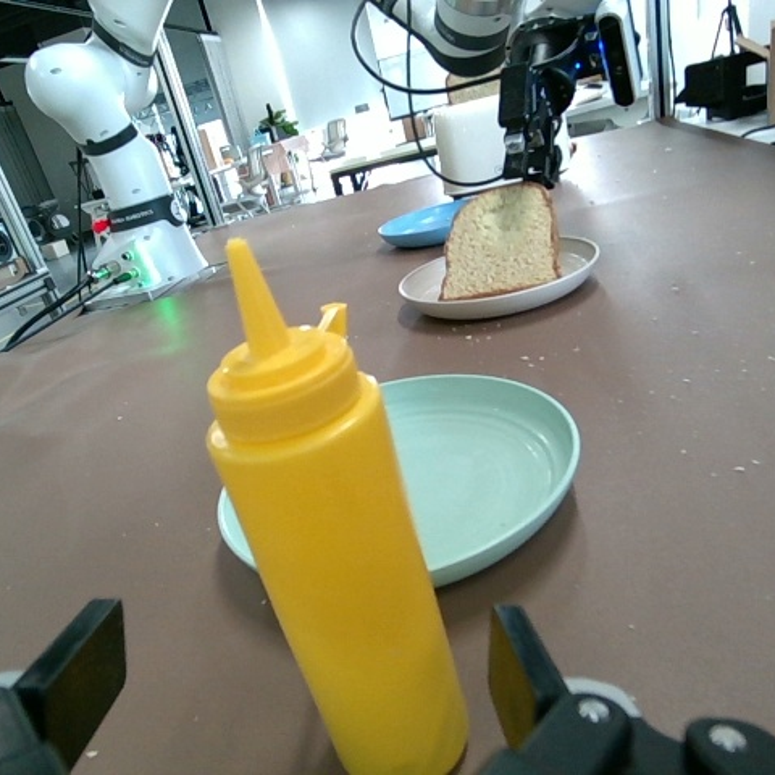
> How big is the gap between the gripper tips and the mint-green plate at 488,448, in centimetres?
22.3
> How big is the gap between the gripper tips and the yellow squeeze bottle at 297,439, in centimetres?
5.2
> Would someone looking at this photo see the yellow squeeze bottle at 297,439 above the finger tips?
yes
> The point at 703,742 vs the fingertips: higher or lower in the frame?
lower
